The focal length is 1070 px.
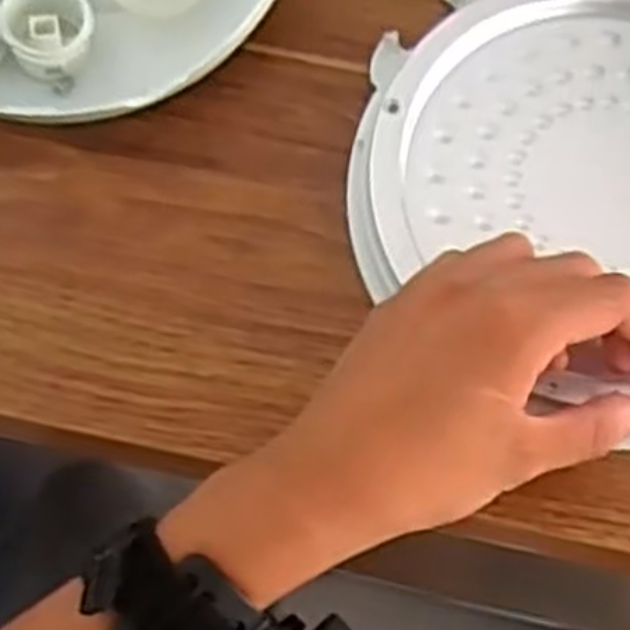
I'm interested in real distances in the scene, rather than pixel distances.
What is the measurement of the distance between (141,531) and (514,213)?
0.622ft

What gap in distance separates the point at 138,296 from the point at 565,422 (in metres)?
0.168

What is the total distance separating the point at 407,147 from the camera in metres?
0.424

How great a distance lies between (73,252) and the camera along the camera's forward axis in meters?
0.424

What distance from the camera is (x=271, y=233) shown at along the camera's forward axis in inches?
16.76

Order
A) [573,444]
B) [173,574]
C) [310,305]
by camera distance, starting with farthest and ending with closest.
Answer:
[310,305], [573,444], [173,574]

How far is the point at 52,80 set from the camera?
0.450m

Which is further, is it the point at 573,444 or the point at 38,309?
the point at 38,309

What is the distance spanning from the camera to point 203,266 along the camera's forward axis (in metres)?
0.419

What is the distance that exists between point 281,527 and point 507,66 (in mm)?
221

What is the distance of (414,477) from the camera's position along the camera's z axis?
31.8 centimetres

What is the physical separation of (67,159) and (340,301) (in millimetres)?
122

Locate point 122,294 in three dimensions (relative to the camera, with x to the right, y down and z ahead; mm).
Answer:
(-73, -7, 416)

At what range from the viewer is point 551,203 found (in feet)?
1.361

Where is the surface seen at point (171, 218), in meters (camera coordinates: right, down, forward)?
(-0.055, -0.036, 0.427)

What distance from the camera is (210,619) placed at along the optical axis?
1.002 feet

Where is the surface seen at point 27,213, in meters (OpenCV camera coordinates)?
(-0.112, -0.038, 0.432)

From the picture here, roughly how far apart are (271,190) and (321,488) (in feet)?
0.504

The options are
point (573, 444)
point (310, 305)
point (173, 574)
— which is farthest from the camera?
point (310, 305)

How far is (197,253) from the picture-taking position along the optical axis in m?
0.421

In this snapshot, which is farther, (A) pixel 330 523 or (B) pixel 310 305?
(B) pixel 310 305

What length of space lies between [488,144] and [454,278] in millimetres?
95

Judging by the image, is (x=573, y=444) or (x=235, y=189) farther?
(x=235, y=189)
